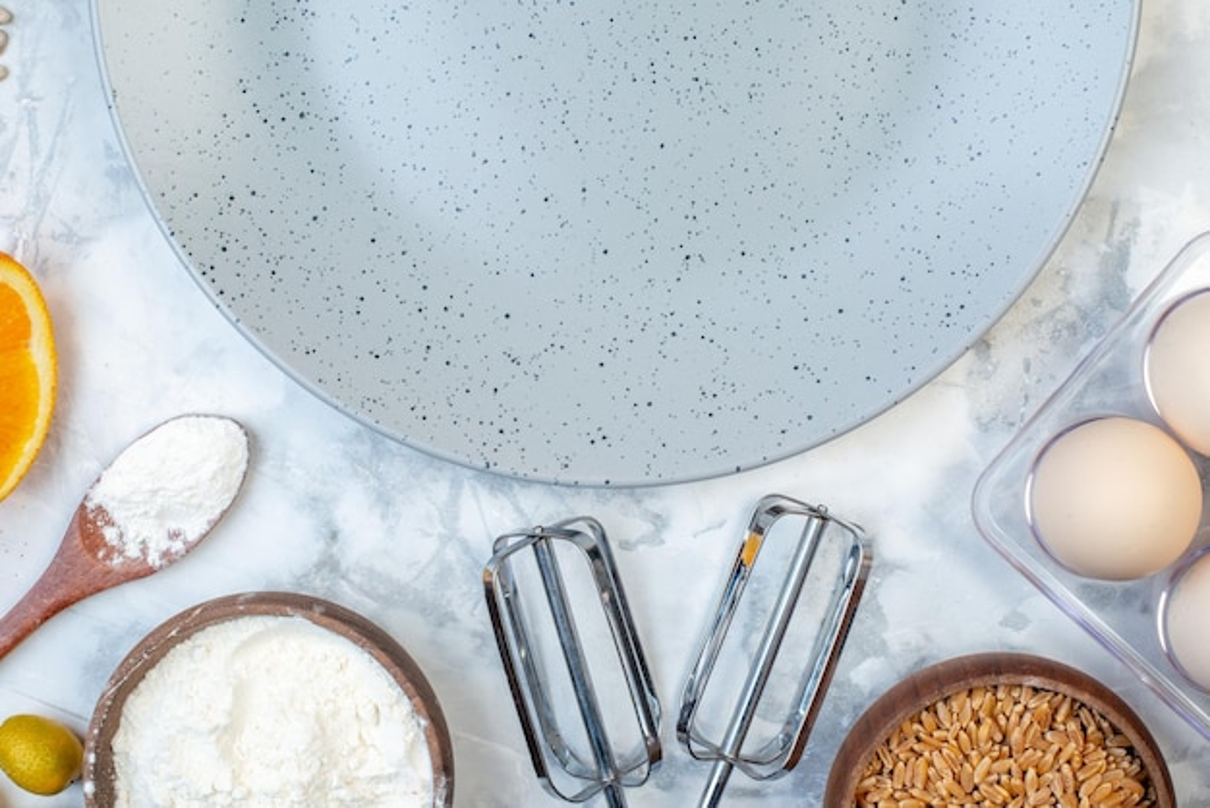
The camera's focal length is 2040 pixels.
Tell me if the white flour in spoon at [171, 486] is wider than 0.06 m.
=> No.
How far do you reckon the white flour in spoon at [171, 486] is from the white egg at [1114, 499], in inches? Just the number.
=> 10
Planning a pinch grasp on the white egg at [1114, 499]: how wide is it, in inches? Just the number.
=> 2
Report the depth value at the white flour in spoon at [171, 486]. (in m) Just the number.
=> 0.55
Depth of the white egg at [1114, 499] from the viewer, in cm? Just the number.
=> 52
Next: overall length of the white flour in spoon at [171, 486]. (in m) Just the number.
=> 0.05
